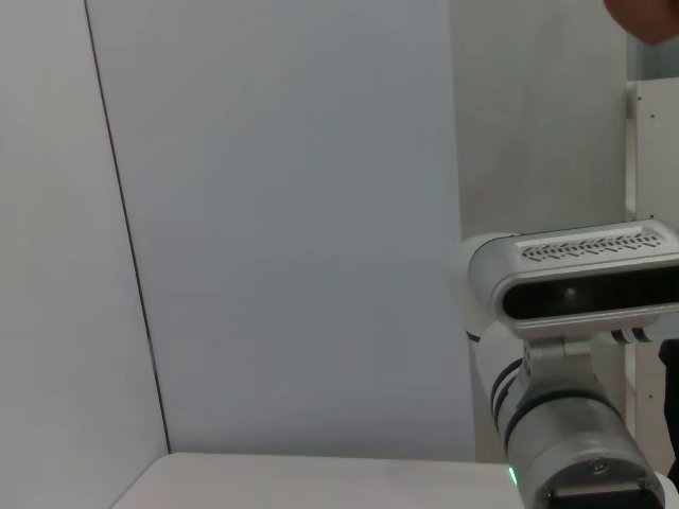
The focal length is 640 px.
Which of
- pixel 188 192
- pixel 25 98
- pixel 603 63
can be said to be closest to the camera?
pixel 25 98

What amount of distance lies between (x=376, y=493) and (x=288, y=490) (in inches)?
3.81

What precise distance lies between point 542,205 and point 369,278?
0.863 m

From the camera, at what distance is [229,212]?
29.45 inches

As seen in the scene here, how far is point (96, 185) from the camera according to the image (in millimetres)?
710

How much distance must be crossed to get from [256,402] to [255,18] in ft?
1.480

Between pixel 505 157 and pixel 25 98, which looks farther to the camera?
pixel 505 157

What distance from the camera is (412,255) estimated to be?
28.90 inches

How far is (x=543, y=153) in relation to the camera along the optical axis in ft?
4.739

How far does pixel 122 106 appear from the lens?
731 millimetres

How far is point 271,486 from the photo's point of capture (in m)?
0.715

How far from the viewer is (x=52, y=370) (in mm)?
631

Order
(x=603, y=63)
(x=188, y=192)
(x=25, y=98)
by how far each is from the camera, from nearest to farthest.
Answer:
(x=25, y=98), (x=188, y=192), (x=603, y=63)

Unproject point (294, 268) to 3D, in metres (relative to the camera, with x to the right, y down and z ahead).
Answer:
(-0.044, 0.014, 0.756)

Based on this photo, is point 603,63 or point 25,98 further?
point 603,63

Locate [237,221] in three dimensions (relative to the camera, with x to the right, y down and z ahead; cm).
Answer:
(-11.0, -4.2, 75.0)

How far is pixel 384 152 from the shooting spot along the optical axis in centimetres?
70.7

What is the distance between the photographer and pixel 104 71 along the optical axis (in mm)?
723

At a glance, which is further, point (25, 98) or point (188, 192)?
point (188, 192)

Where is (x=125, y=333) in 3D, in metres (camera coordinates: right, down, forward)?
(-0.239, 0.088, 0.751)

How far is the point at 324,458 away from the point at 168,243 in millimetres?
313

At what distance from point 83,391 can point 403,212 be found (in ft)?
1.279

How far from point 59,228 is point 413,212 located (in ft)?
1.212
